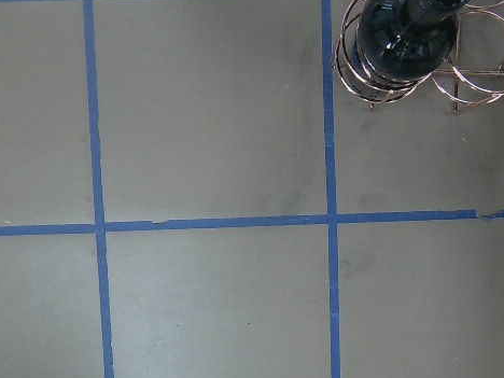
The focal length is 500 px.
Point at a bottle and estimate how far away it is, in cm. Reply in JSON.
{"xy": [407, 24], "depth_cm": 32.9}
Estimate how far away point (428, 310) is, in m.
0.54
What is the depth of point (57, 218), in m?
0.52
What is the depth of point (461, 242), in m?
0.53
